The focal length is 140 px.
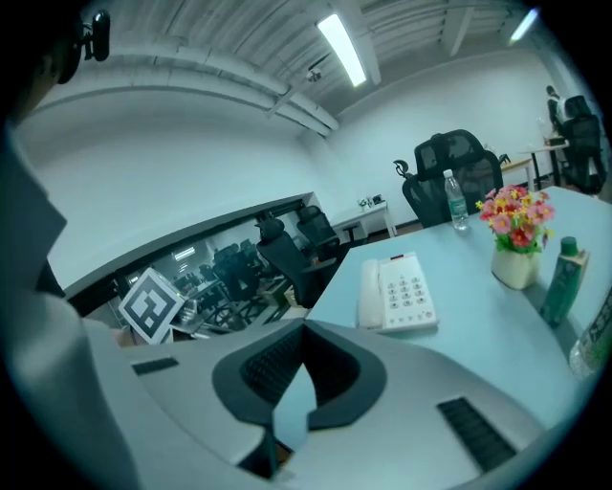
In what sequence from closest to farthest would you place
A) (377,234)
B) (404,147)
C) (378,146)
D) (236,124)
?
(236,124) → (404,147) → (378,146) → (377,234)

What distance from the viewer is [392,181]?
7.487ft

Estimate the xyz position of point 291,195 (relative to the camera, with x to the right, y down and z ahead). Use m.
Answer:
(-0.206, -0.692, 1.978)

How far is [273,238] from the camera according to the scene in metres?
1.201

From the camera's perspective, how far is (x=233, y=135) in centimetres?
147.8

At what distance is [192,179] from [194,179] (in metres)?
0.018

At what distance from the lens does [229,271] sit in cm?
158.1

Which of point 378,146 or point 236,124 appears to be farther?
point 378,146

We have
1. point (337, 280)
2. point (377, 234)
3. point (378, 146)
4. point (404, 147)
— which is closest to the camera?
point (337, 280)

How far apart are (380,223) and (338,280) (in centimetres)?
260.9

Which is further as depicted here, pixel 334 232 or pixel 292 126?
pixel 292 126

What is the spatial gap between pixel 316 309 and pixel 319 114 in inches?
108.32

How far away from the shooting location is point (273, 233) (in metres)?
1.188

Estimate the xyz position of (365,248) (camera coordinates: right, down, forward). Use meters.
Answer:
(0.306, 0.019, 0.706)

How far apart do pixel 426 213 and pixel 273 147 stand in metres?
2.257

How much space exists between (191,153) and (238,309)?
1.802m

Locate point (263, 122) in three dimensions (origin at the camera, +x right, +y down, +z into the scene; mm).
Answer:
(-692, -2007, 1900)

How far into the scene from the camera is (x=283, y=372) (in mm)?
76

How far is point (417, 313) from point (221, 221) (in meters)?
1.547

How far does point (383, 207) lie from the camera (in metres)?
1.627

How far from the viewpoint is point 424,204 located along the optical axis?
563 millimetres

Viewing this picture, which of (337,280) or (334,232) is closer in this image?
(337,280)

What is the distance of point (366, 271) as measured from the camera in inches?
15.48
